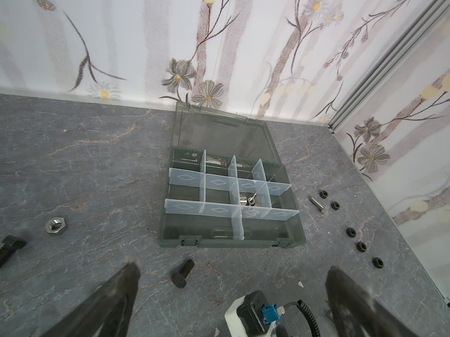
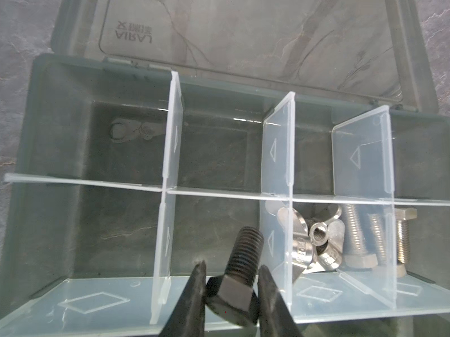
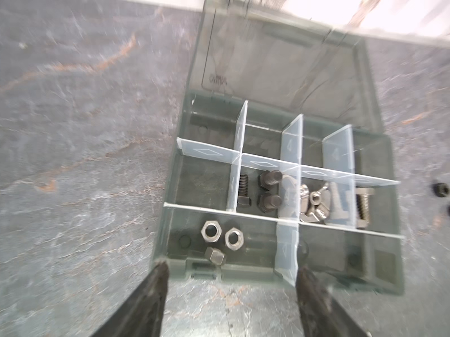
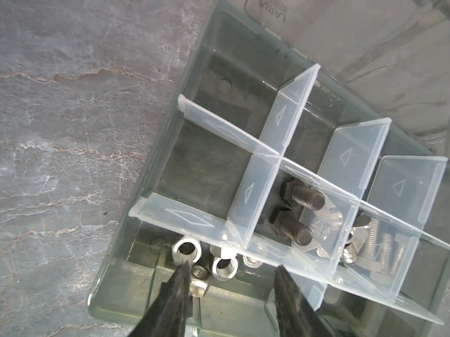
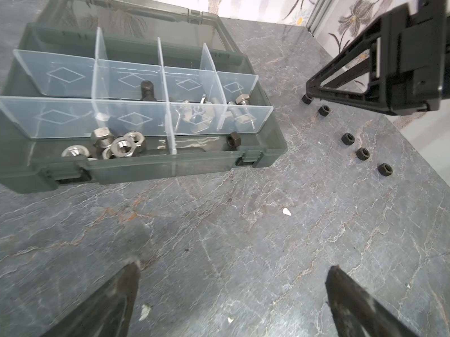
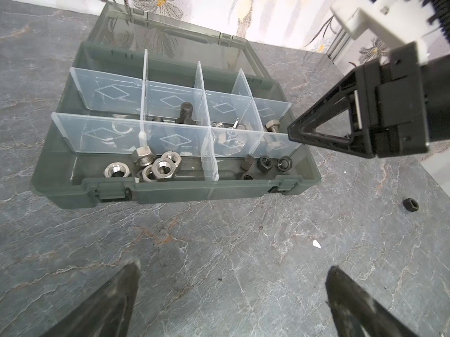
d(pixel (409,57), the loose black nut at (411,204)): 14 inches
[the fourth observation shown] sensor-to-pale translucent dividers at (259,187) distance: 5 inches
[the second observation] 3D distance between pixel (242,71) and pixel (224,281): 6 inches
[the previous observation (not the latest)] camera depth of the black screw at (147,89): 10 inches
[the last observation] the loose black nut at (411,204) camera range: 13 inches
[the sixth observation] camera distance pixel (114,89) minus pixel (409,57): 5 inches
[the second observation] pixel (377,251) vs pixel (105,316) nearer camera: pixel (105,316)
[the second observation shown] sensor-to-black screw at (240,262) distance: 4 inches
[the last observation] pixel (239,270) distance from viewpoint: 8 inches
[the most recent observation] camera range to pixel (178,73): 12 inches
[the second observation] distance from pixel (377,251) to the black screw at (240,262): 4 inches
